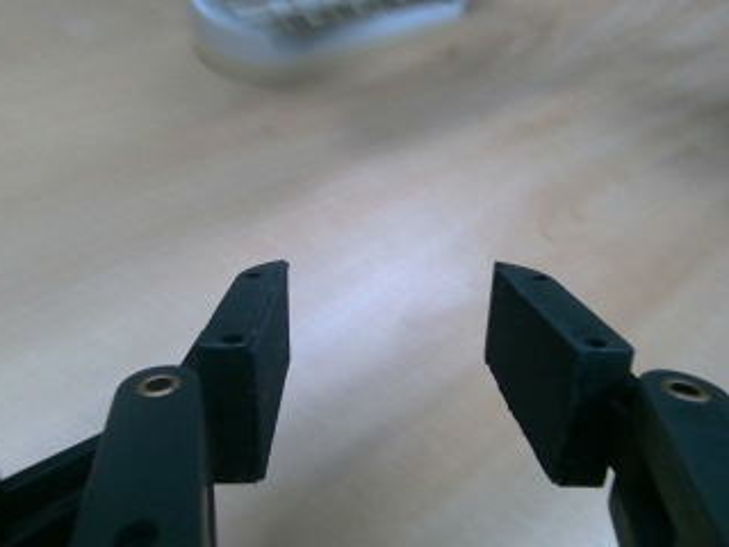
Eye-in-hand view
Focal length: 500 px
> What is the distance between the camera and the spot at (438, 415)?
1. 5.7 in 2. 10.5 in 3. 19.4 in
1
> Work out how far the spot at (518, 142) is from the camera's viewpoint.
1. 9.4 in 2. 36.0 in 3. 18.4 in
1
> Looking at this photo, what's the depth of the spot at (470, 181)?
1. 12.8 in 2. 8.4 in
2
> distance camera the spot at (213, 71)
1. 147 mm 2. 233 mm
2
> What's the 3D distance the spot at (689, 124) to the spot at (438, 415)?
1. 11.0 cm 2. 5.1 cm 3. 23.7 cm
3
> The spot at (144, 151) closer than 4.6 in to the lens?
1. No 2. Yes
1
